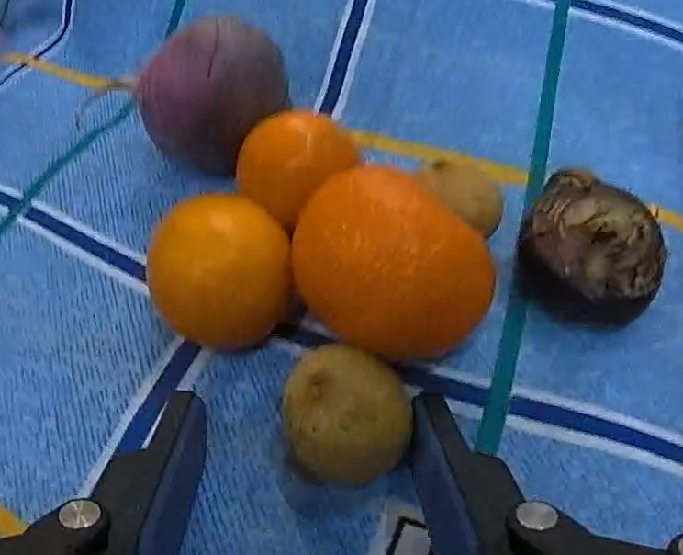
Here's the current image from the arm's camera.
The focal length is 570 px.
Need to know how much deeper pixel column 551, row 160 is than pixel column 408, row 414. Measure in centimeters. Tell me briefly.
6.7 centimeters farther.
What's the depth to pixel column 55, row 99? Measure in centimeters. Tell me briefly.
Roughly 21.1 centimeters from the viewpoint.
Can you tell how far pixel column 219, row 423 is from the camera? Measure in centimeters. Tell me briefly.
Somewhere near 12.9 centimeters.
What's the depth to pixel column 632, row 59? Measure in centimeters. Tell me briefly.
About 18.3 centimeters from the camera.
